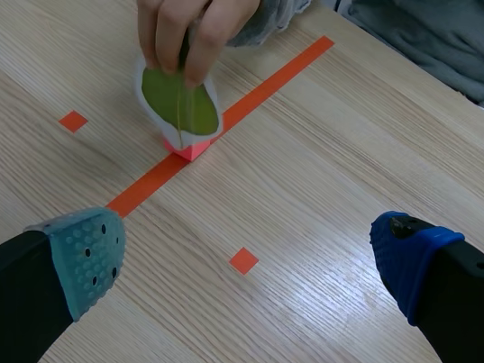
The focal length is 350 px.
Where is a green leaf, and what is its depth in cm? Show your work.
Position in the image: (186, 107)
Opposite edges: (142, 80), (218, 124)
Span in the image = sqrt((218 - 142)^2 + (124 - 80)^2) = 88 px
True span ≈ 7.1 cm
Depth = focal length * true span / span in the image = 350 * 7.1 / 88 = 28.2 cm
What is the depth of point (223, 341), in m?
0.282
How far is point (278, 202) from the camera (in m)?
0.353
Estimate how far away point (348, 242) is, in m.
0.349
